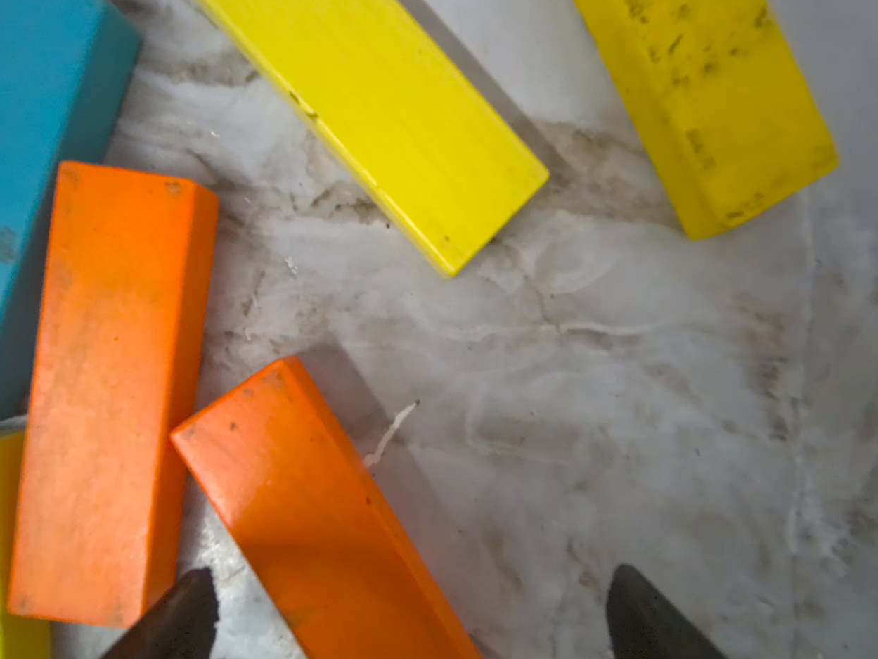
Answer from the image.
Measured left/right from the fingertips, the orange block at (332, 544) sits 17 millimetres to the left.
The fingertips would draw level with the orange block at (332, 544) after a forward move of 6 millimetres.
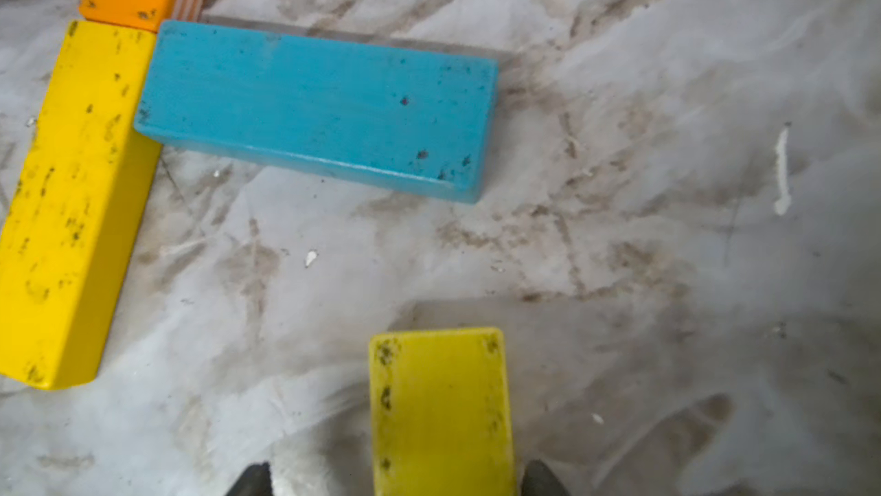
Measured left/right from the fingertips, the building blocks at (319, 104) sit 20 millimetres to the left.
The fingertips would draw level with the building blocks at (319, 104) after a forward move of 48 millimetres.
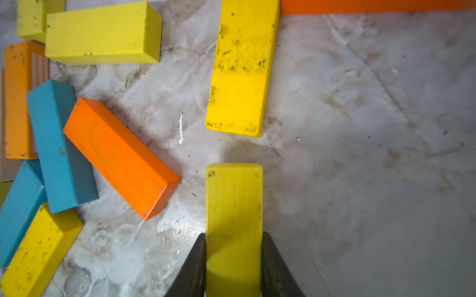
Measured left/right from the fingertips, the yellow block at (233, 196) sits 1 millimetre to the left.
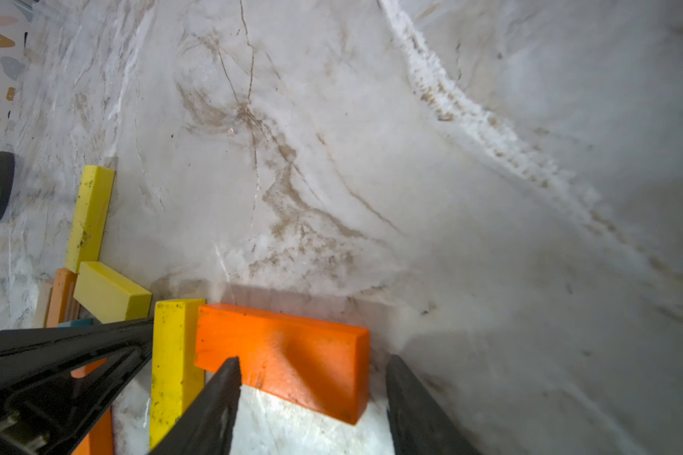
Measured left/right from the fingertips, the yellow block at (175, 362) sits 76 millimetres to the left.
